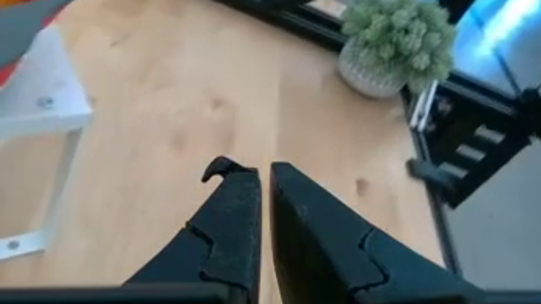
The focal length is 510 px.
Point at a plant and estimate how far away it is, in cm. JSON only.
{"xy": [400, 32], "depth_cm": 59.5}
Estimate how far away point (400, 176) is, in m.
0.57
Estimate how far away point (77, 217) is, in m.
0.38
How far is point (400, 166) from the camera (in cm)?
58.6
